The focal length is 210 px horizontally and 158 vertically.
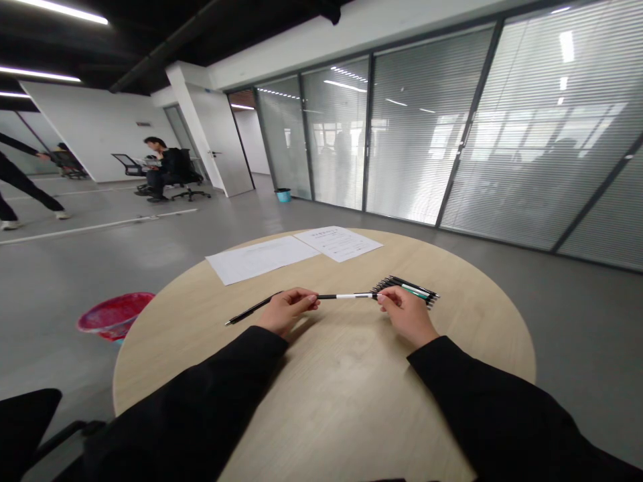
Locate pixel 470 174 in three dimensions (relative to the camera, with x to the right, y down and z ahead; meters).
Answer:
(2.854, -1.709, 3.756)

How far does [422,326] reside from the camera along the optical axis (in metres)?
0.331

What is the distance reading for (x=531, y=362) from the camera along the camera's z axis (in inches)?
12.62

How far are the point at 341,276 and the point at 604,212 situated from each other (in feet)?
8.179

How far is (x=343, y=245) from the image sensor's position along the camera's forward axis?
774 mm

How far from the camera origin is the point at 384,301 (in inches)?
15.36

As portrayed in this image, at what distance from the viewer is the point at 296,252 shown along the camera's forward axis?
0.734m

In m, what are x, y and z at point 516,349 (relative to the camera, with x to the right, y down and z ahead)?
(0.355, 0.264, 0.345)

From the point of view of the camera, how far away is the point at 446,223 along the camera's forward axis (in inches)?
96.88

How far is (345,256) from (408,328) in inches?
15.22

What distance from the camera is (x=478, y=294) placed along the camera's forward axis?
0.478 m

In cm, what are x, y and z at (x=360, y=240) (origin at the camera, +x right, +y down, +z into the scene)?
(15.1, -0.4, 80.4)

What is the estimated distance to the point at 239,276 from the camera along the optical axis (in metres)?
0.618

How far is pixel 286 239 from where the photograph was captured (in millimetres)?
850
